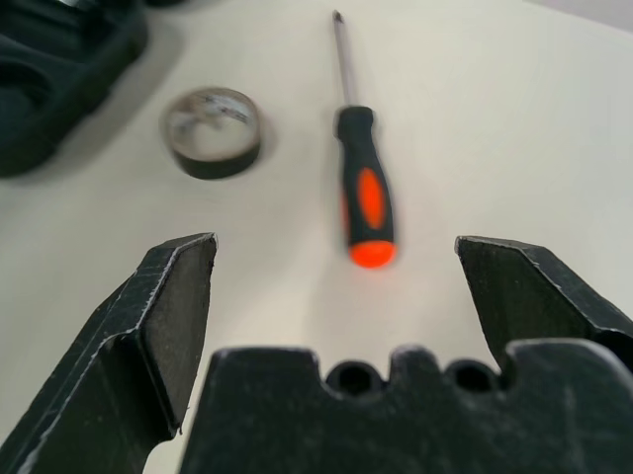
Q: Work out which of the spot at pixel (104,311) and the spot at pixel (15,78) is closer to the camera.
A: That's the spot at pixel (104,311).
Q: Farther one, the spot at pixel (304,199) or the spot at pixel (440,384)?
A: The spot at pixel (304,199) lies farther out.
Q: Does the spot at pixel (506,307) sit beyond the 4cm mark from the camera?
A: yes
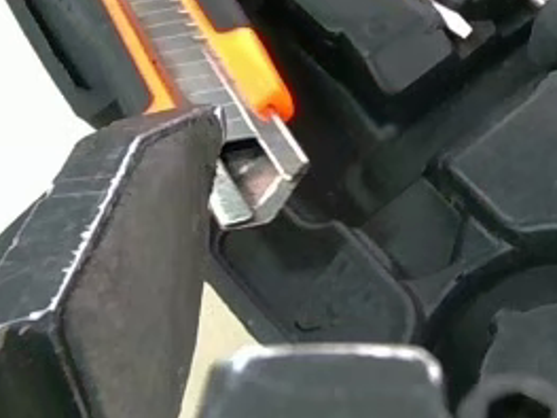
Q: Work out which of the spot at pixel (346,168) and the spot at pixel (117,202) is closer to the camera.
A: That's the spot at pixel (117,202).
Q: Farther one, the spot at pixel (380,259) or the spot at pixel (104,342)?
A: The spot at pixel (380,259) lies farther out.
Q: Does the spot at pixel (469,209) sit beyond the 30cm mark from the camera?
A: no
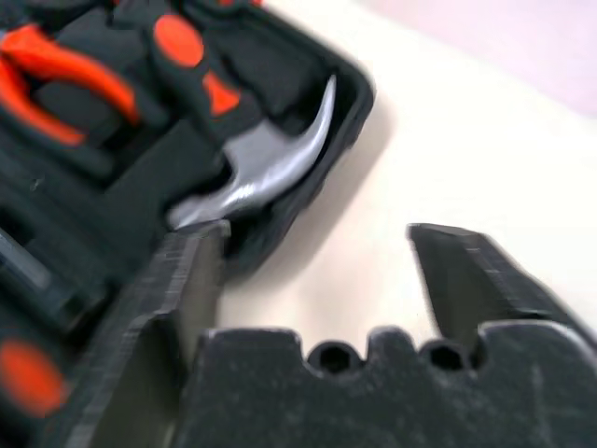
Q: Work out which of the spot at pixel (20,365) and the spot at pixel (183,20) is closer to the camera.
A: That's the spot at pixel (20,365).
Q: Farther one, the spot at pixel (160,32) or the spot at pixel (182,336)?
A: The spot at pixel (160,32) lies farther out.
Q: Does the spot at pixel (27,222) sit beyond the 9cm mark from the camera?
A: yes
